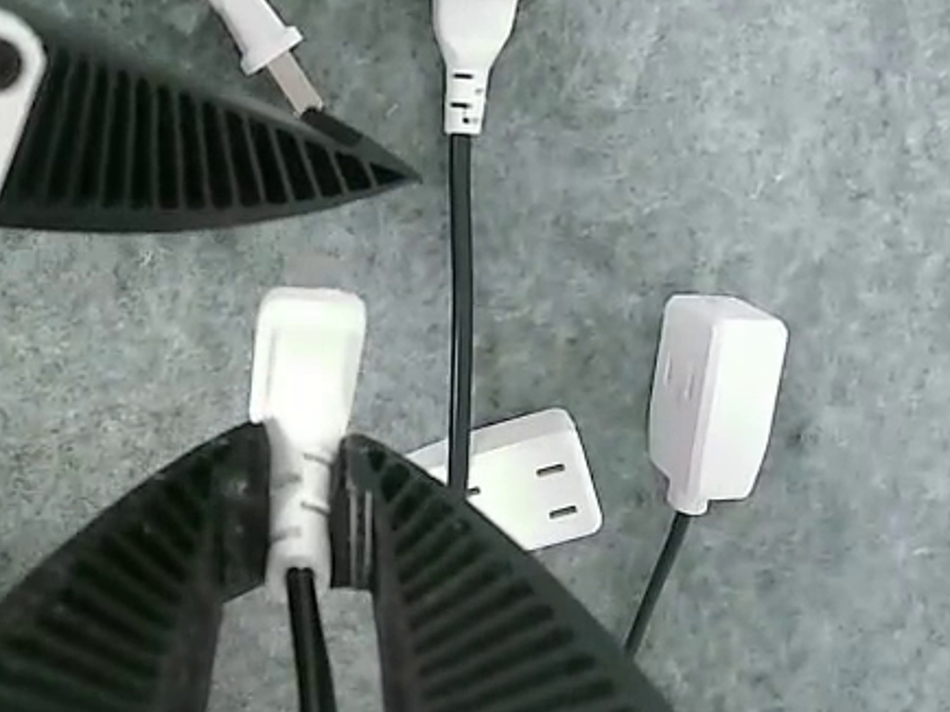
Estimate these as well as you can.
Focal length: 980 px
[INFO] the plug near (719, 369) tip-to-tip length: 5.7 cm
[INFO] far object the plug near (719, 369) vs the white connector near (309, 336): the plug
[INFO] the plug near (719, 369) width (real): 3.1 cm
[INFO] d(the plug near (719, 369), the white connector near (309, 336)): 14.5 cm
